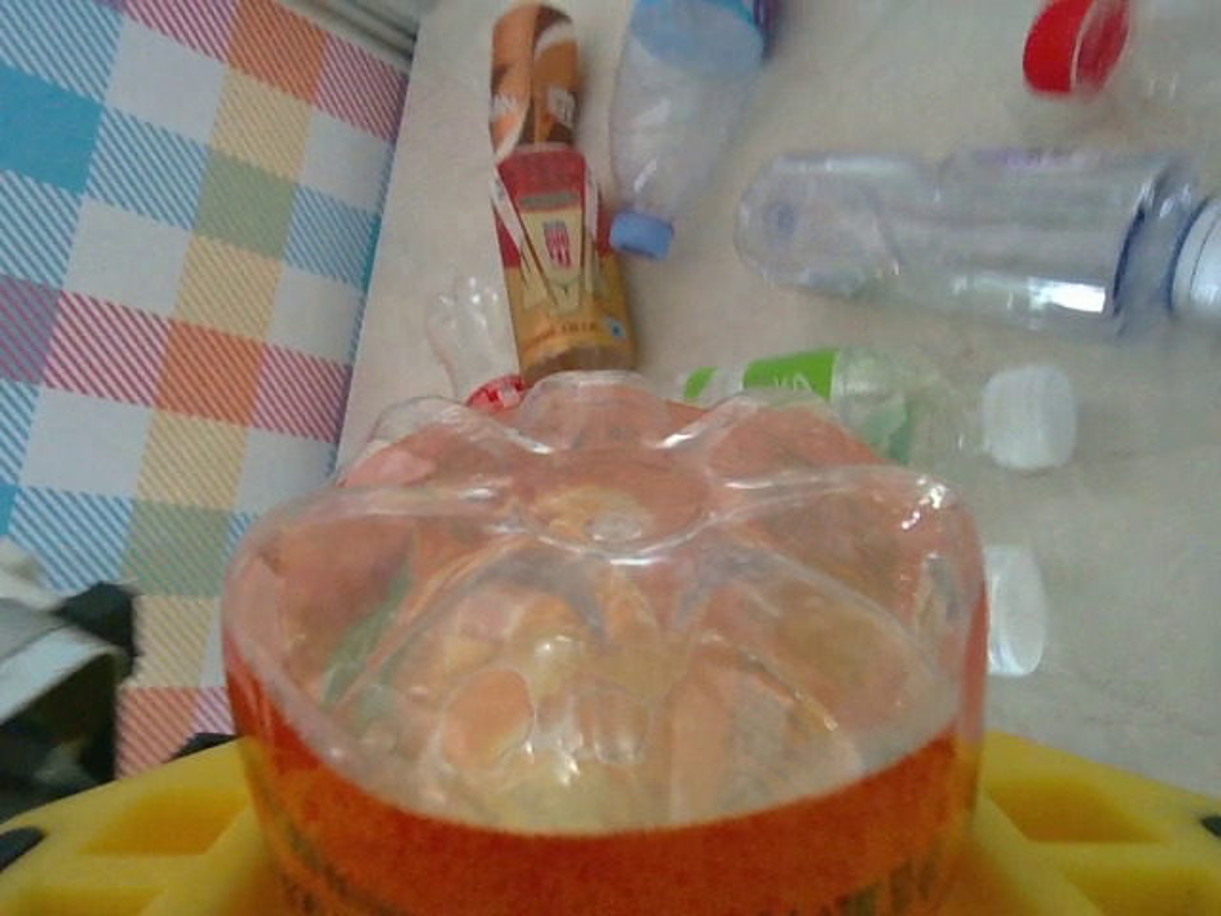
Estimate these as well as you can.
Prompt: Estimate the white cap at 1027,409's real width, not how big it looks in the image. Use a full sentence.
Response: A grasp on the white cap at 1027,409 requires a jaw opening of about 2.8 centimetres.

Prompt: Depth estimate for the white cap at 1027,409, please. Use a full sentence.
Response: The estimated depth of the white cap at 1027,409 from the camera is 22.4 centimetres.

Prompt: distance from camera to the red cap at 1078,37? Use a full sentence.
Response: The red cap at 1078,37 is at a depth of 23.2 centimetres.

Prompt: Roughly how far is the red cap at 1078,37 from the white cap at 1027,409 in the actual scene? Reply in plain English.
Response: Straight-line distance, the red cap at 1078,37 to the white cap at 1027,409: 11.9 centimetres.

